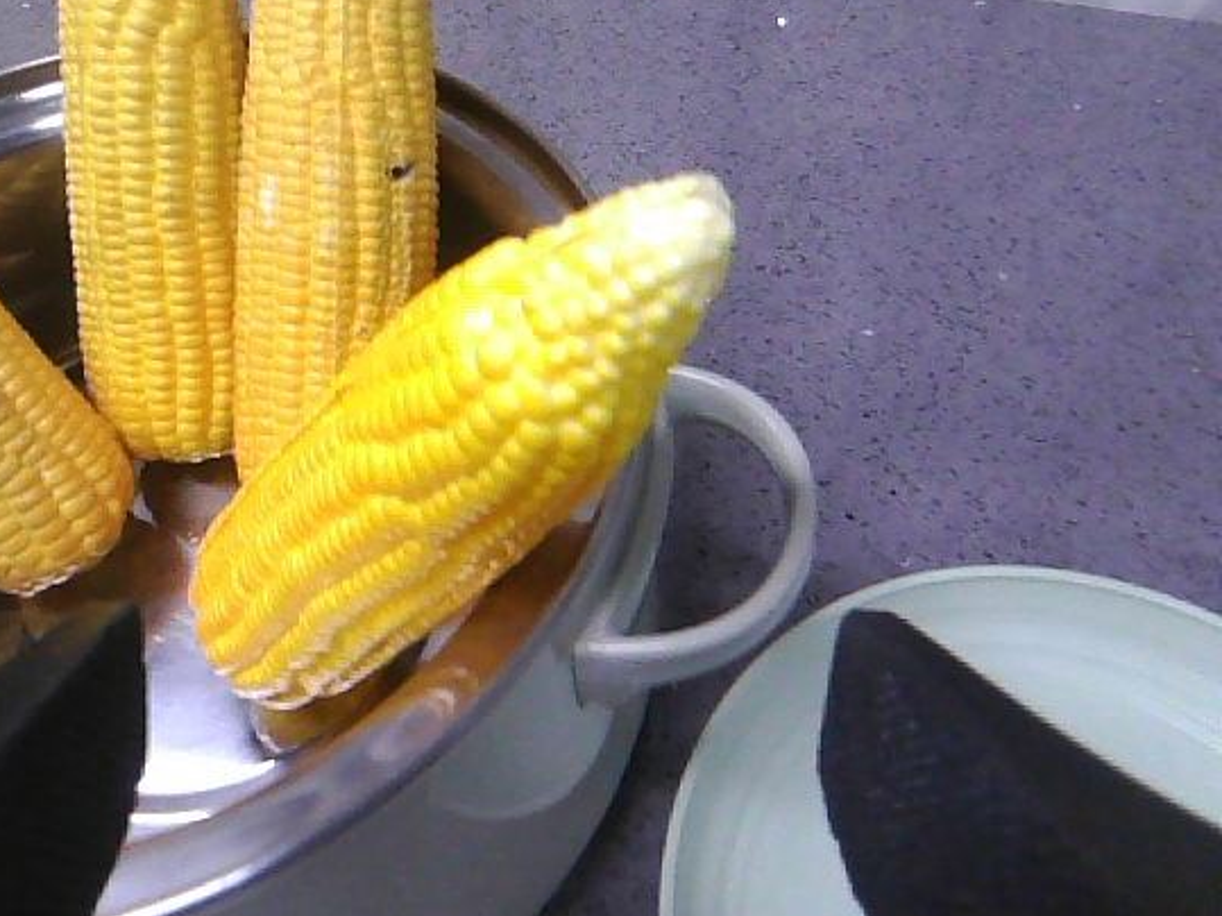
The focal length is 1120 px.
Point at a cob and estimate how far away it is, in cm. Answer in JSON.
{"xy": [150, 41], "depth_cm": 27.3}
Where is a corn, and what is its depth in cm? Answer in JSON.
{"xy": [499, 400], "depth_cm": 16.9}
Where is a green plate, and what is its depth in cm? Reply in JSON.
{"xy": [1114, 660], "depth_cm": 31.2}
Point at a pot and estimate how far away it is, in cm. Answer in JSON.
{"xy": [384, 853], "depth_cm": 20.3}
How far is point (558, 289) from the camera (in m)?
0.16
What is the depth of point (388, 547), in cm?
19.8
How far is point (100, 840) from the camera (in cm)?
10.7
